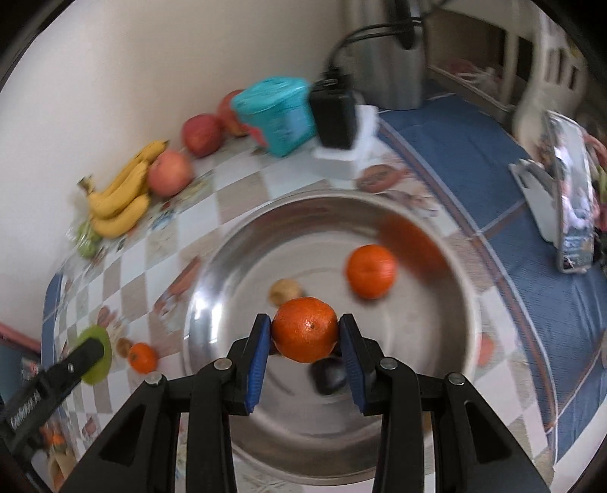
Is the mandarin seen at (305, 329) located more distant from the camera compared to the small tan fruit seen at (285, 291)?
(1) No (2) Yes
(1)
Is pixel (251, 243) located more distant from the camera compared to pixel (493, 344)?
(1) No (2) Yes
(2)
Is pixel (302, 452) located more distant from the camera compared to the wide steel bowl seen at (228, 266)?
(1) No (2) Yes
(1)
Is pixel (323, 246) located more distant from the camera compared to pixel (279, 386)?
(1) Yes (2) No
(1)
Is pixel (403, 241) located more distant from the camera compared to pixel (258, 127)?
(1) Yes (2) No
(2)
The mandarin seen at (305, 329) to the wide steel bowl seen at (228, 266), how far?
(1) 15.3 inches (2) 8.6 inches (3) 2.7 inches (4) 4.8 inches
(4)
